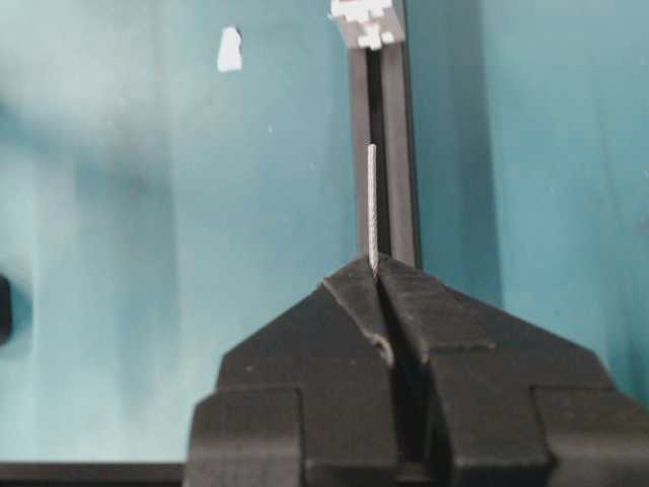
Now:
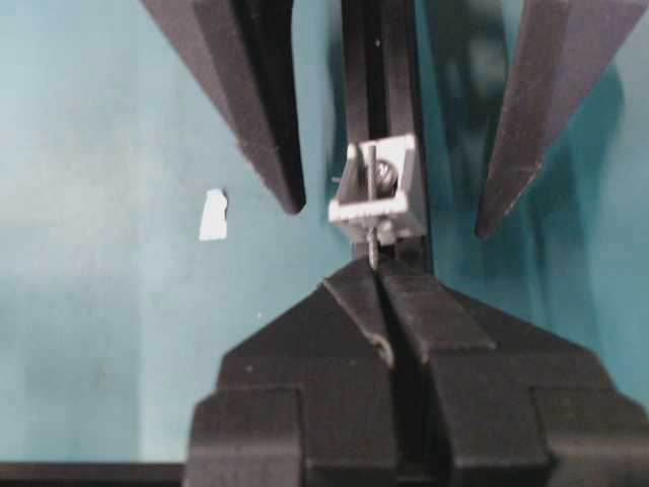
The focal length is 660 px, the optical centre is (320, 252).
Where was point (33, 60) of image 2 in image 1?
out of view
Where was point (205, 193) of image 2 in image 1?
[221, 31]
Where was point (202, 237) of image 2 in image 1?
[219, 68]
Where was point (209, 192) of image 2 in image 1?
[225, 30]
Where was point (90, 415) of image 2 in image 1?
[128, 218]
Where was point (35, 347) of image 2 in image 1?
[78, 165]
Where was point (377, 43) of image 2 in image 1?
out of view
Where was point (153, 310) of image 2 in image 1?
[179, 131]
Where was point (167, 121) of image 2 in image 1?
out of view
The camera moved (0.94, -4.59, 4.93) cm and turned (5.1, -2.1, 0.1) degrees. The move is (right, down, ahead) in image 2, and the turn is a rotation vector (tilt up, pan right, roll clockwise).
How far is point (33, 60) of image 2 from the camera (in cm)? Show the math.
Same point in image 1: out of view, so can't triangulate
Estimated depth ≈ 26.3 cm
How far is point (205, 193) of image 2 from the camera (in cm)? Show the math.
Same point in image 1: (221, 31)
Lens distortion: small
Without the rotation = (221, 31) rotated by (-5.1, 2.1, -0.1) degrees = (247, 96)
Parallax in y = 96 - 193 = -97 px
Pixels from centre = 96 - 252 = -156 px
Depth = (focal length * move down - pixels from centre * move ahead) / parallax = (660 * (-4.59) - (-156) * 4.93) / (-97) = (-3029.4 - (-769.08)) / (-97) = -2260.32 / (-97) = 23.3 cm
